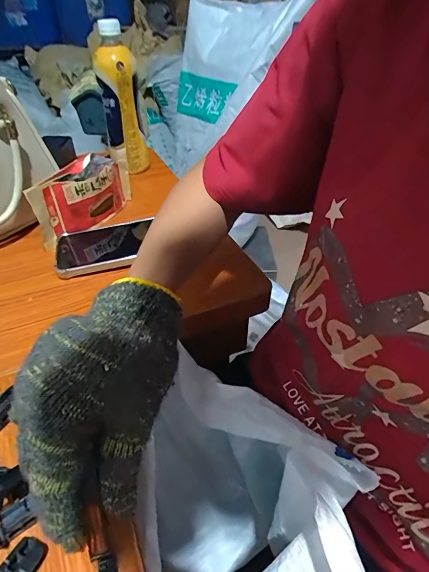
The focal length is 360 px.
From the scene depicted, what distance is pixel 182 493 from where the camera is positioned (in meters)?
0.44

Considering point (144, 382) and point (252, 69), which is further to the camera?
point (252, 69)

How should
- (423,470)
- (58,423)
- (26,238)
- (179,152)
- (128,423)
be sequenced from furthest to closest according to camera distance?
(179,152)
(26,238)
(423,470)
(128,423)
(58,423)

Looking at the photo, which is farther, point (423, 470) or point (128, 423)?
point (423, 470)

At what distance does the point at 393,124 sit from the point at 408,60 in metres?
0.03

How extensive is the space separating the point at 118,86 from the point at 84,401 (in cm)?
52.2

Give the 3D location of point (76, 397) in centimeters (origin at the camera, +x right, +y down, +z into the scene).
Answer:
(-6.8, 5.5, 17.8)

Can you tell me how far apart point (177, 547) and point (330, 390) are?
295mm

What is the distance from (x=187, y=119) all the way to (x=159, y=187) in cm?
66.0

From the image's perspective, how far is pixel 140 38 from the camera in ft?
5.13

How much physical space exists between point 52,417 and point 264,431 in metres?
0.17

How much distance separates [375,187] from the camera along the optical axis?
0.20 m

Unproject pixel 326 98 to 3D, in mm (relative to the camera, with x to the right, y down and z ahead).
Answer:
(67, -112, 216)

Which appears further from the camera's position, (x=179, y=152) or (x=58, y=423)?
(x=179, y=152)

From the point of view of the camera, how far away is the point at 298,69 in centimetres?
23.6

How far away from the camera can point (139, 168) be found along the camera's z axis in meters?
0.62

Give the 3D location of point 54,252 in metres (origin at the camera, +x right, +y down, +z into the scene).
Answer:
(-0.197, -0.041, 0.447)

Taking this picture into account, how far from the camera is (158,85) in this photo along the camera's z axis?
163.8 cm

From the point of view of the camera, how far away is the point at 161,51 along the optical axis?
1.66m

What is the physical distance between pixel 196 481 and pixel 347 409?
0.800 ft

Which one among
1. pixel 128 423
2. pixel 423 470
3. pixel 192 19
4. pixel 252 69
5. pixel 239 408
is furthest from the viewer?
pixel 192 19

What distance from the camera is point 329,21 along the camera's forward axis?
0.20 metres

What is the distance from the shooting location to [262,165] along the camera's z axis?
0.910ft
